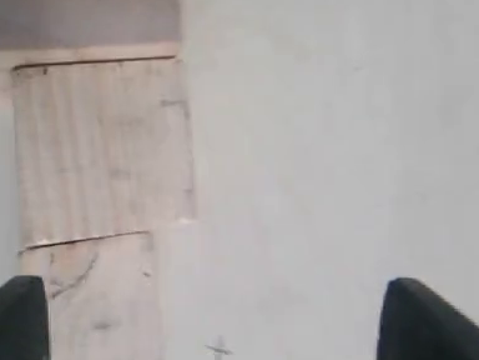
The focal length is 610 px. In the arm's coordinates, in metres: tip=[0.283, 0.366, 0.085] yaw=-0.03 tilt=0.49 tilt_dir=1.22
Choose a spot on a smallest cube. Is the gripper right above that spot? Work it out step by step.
Smallest cube: at (105, 304)
Going straight down, the gripper lands at: (157, 268)
Error right in the image ≈ -0.019 m
Error up in the image ≈ -0.006 m
Image right, in the arm's axes = (cos(yaw), sin(yaw)) = (cos(-0.03), sin(-0.03)) = (1.000, -0.030)
Image up, in the arm's axes = (-sin(yaw), cos(yaw)) = (0.030, 1.000)
Move = error right × image right + error up × image up = -0.019 × (1.000, -0.030) + (-0.006) × (0.030, 1.000) = (-0.019, -0.005) m
Goal = tip + move = (0.283, 0.366) + (-0.019, -0.005) = (0.264, 0.361) m
Distance to move = √((-0.019)² + (-0.005)²) = 0.01965 m
Lined up (within 0.02 m)? 0.01965 < 0.02, so yes
